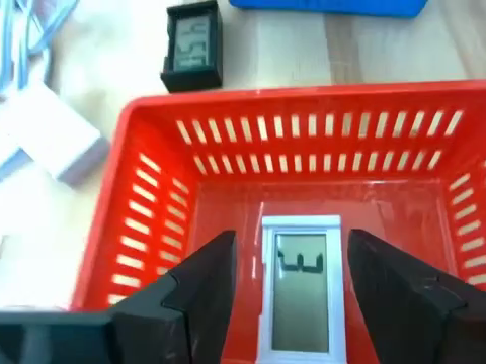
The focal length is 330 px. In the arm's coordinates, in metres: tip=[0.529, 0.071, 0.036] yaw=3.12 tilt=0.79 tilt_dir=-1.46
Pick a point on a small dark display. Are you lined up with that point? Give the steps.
Small dark display: at (192, 46)
Where the gripper would land, going straight down: (301, 268)
Error right in the image: about -0.060 m
Error up in the image: about 0.135 m
Image right, in the arm's axes = (cos(yaw), sin(yaw)) = (cos(3.12), sin(3.12)) = (-1.000, 0.022)
Image up, in the arm's axes = (-sin(yaw), cos(yaw)) = (-0.022, -1.000)
Move = error right * image right + error up * image up = -0.060 * (-1.000, 0.022) + 0.135 * (-0.022, -1.000) = (0.057, -0.136) m
Goal = tip + move = (0.529, 0.071) + (0.057, -0.136) = (0.586, -0.065) m
Length of the move = sqrt(0.057^2 + (-0.136)^2) = 0.147 m
Lined up (within 0.02 m)? 0.147 >= 0.02, so no
